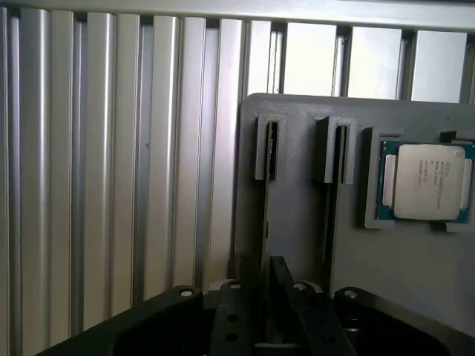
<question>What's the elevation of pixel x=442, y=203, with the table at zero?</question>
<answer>2.0 cm</answer>
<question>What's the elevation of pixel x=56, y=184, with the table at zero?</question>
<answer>0.0 cm</answer>
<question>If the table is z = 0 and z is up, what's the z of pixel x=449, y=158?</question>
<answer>2.0 cm</answer>
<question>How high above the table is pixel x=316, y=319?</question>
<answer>10.0 cm</answer>
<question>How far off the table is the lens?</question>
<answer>18.1 cm</answer>
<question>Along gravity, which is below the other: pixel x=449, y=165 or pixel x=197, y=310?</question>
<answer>pixel x=449, y=165</answer>
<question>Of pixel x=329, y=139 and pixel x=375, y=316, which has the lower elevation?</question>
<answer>pixel x=329, y=139</answer>
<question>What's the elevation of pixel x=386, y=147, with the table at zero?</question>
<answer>1.7 cm</answer>
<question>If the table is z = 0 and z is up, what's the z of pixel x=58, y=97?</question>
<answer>0.0 cm</answer>
